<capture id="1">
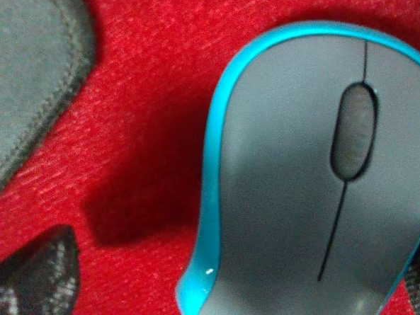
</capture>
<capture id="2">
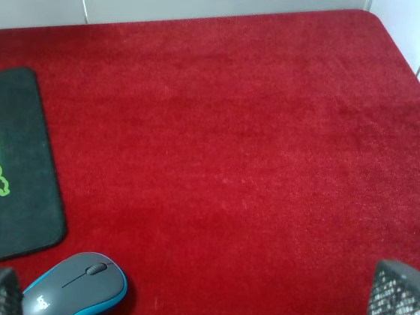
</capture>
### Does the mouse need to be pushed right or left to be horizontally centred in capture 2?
right

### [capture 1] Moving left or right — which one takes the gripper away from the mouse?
left

